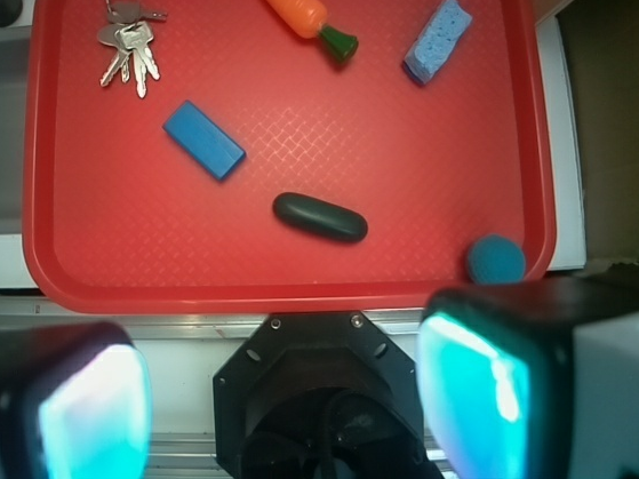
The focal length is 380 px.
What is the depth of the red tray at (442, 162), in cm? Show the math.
Physical span ≈ 43.5 cm
Opposite edges: (27, 130), (544, 115)
Apparent span = √((544 − 27)² + (130 − 115)²) = 517 px
Depth = focal length × physical span ÷ apparent span = 380 × 43.5 ÷ 517 = 32.0 cm
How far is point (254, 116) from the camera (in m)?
0.318
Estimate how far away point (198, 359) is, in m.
0.309
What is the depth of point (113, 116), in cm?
31.7
